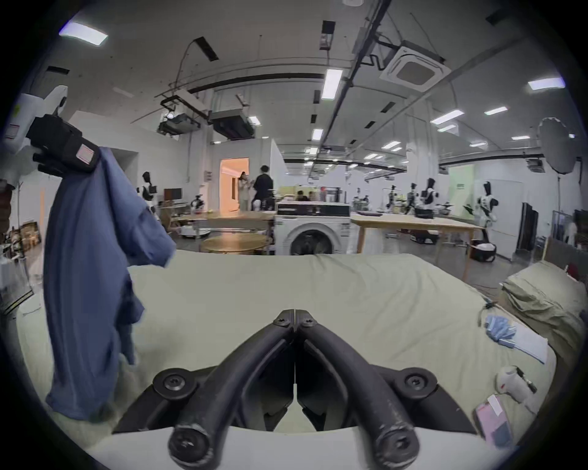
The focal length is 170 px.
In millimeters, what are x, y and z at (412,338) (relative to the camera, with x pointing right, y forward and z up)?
(289, 313, -253)

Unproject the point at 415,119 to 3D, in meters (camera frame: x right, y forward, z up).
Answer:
(4.571, 4.541, 4.365)

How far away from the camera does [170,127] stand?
3.95 metres

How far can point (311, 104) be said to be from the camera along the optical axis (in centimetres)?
630.3

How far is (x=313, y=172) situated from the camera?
7823 mm

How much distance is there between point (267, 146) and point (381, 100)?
5.17 meters

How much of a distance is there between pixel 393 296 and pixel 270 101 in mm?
8098

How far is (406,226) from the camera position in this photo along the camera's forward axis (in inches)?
49.98

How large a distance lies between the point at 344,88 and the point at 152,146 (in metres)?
5.49

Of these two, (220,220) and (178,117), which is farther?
(178,117)

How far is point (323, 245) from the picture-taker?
138.8 centimetres

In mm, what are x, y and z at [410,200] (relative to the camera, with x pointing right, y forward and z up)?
(3528, 4445, 1056)

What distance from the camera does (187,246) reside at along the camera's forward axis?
9.842ft

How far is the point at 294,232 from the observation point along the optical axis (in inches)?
52.35

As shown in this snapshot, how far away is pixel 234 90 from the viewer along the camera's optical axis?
15.774 feet

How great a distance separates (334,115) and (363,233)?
5.21 metres

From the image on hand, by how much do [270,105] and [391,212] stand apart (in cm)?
675.9

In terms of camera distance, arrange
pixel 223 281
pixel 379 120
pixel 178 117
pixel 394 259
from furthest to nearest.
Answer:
pixel 379 120 > pixel 178 117 > pixel 394 259 > pixel 223 281

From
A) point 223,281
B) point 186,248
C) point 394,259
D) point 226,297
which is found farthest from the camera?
point 186,248

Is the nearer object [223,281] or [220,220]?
[223,281]

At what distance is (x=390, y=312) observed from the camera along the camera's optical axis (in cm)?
42.6

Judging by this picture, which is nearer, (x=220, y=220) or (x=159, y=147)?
(x=220, y=220)

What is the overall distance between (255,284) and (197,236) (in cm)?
138.2
